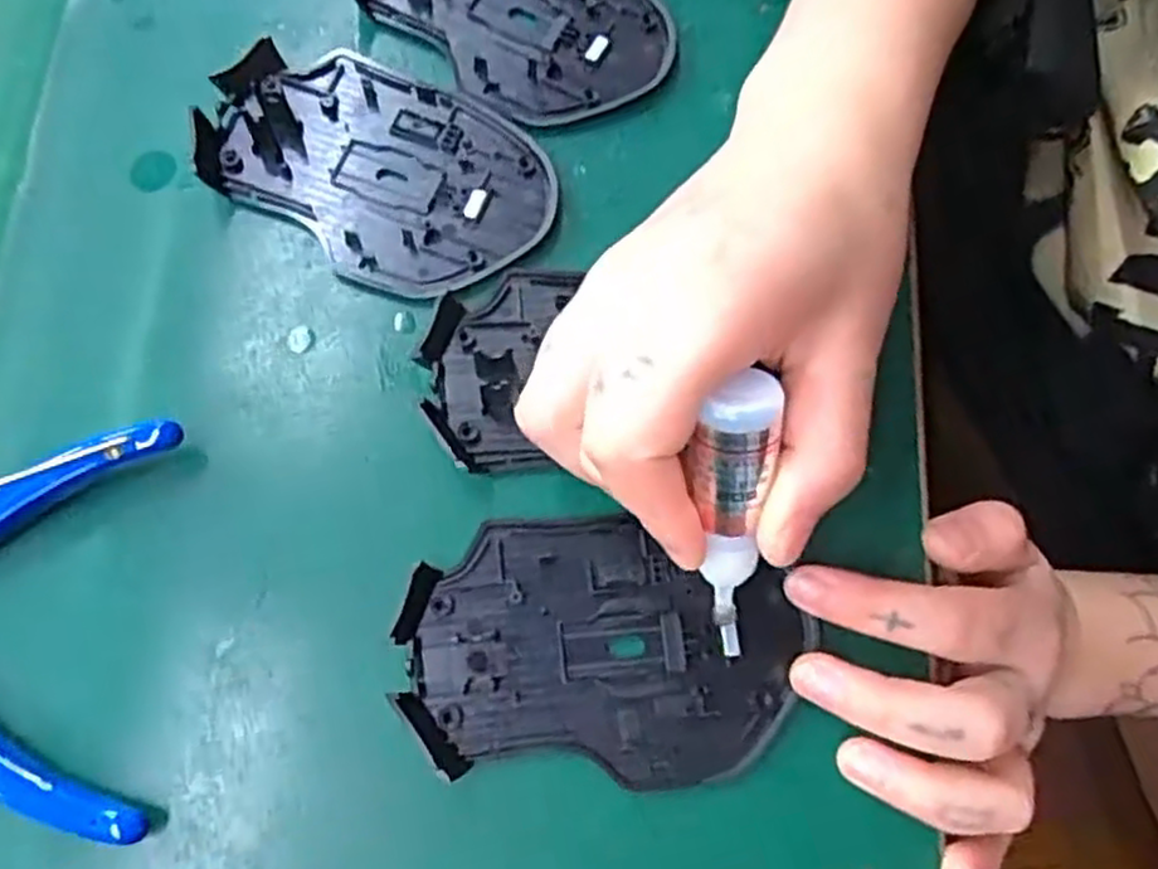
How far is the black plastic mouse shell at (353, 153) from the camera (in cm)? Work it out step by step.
Opposite edges: (211, 76), (541, 243)
Real span: about 12.2 cm
Span in the image = sqrt((541 - 211)^2 + (243 - 76)^2) = 370 px
Focal length: about 870 px
Depth = focal length * real span / span in the image = 870 * 12.2 / 370 = 28.7 cm
